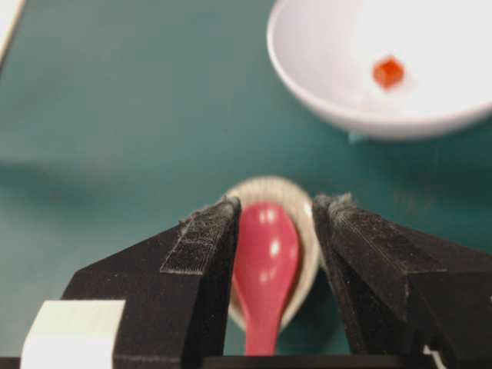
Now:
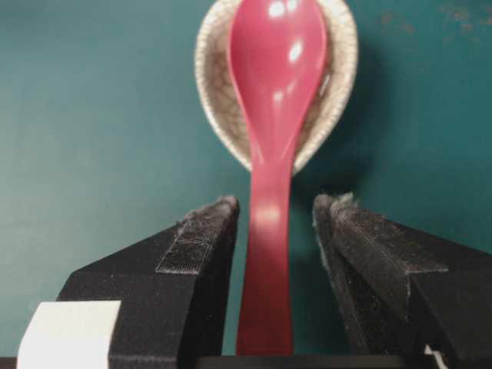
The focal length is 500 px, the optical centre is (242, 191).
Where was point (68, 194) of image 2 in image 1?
hidden
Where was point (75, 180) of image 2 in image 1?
hidden
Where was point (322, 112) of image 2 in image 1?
[299, 283]
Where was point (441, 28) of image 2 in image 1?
[392, 211]
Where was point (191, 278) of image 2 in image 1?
on the gripper
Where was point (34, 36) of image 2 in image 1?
[90, 221]
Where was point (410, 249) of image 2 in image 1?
on the gripper
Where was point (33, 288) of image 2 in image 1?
out of view
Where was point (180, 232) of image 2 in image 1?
on the gripper
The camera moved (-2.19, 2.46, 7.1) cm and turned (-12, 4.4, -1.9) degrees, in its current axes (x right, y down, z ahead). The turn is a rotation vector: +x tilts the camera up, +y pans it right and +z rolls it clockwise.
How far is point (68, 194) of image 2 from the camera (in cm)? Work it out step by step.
Match in image 1: hidden, so can't triangulate
Estimated depth ≈ 21.0 cm
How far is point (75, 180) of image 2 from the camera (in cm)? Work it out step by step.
Match in image 1: hidden, so can't triangulate
Estimated depth ≈ 21.2 cm
